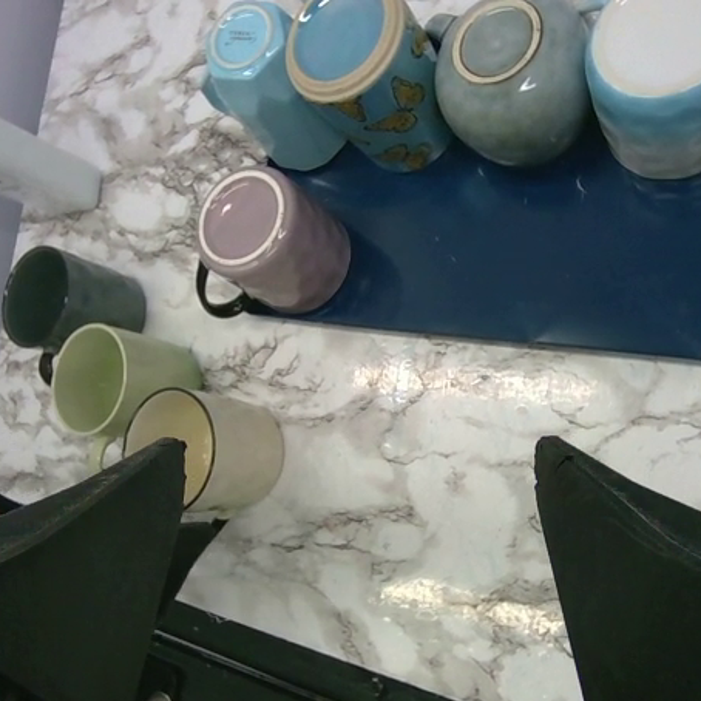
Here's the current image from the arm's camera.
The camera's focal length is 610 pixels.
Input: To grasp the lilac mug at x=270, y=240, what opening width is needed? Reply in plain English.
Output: 0.109 metres or so.
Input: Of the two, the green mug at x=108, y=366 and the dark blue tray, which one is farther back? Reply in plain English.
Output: The green mug, it's more distant.
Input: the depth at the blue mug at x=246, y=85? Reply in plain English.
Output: 0.401 metres or so.
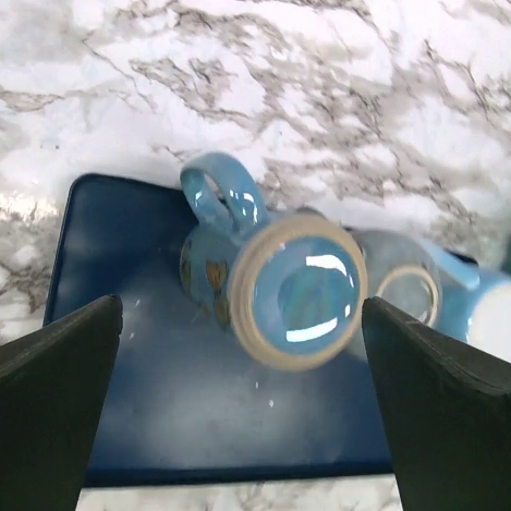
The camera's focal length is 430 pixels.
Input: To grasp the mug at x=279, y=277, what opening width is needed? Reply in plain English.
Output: 0.072 metres or so.
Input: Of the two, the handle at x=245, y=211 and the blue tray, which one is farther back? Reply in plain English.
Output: The blue tray, it's more distant.
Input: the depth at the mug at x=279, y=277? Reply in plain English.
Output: 0.216 metres or so.
